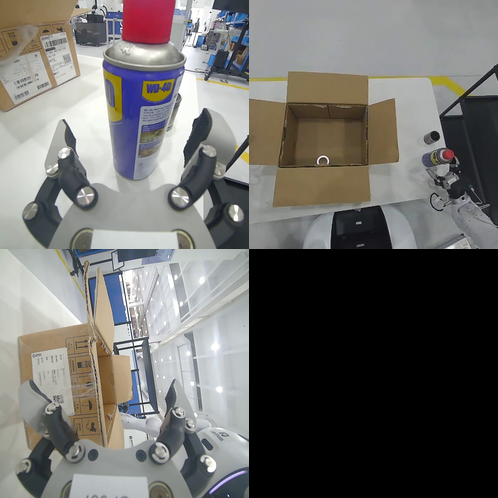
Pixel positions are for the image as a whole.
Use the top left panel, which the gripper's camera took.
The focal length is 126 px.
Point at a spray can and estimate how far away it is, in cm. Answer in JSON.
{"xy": [142, 83], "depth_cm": 7.8}
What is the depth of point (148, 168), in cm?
15.6
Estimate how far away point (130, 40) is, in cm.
7.8
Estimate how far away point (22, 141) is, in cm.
21.7
